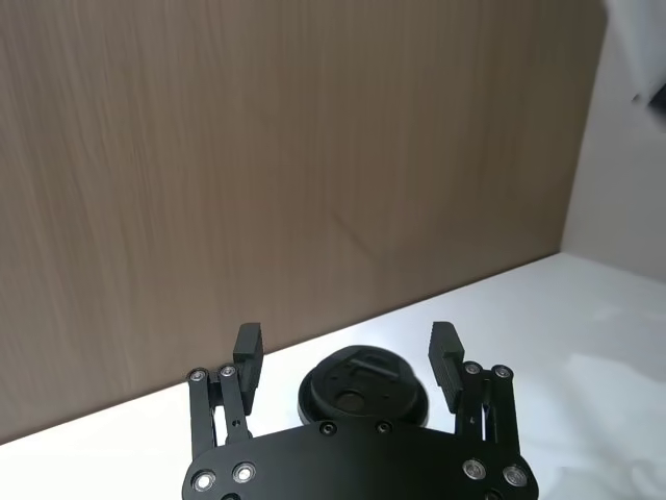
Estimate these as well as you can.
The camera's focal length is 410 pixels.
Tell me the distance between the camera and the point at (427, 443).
13.7 centimetres
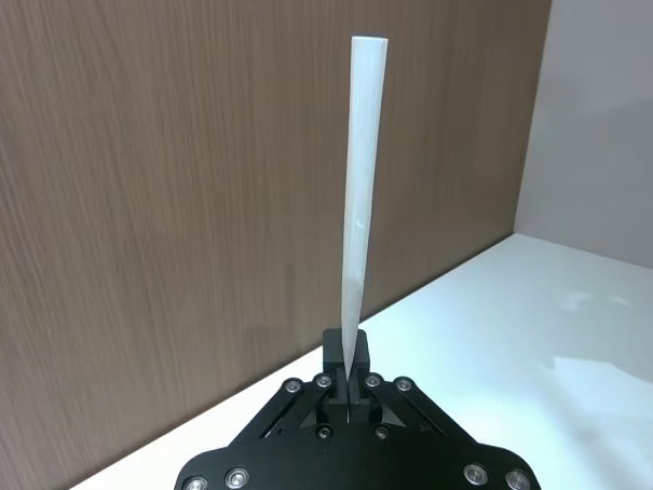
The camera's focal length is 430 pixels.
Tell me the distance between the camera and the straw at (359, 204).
13.8 centimetres
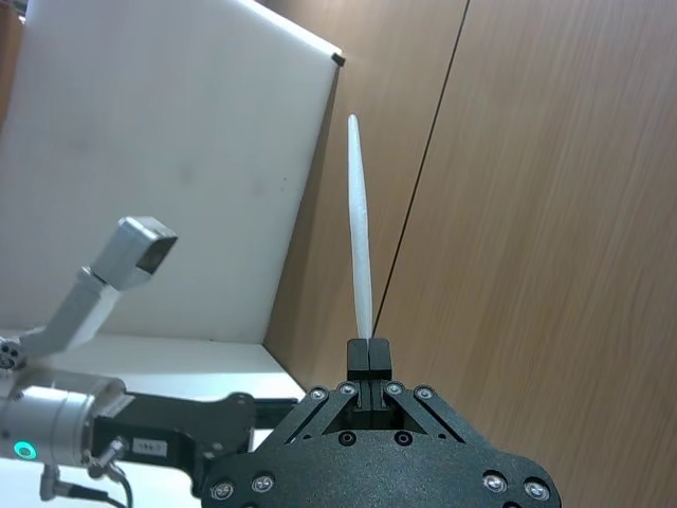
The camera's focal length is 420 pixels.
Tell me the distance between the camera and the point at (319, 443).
10.0 centimetres
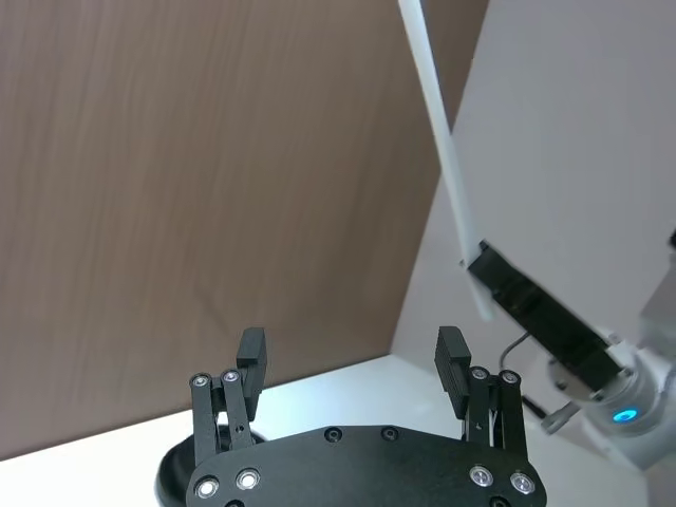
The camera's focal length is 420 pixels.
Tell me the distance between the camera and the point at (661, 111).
63.6 centimetres
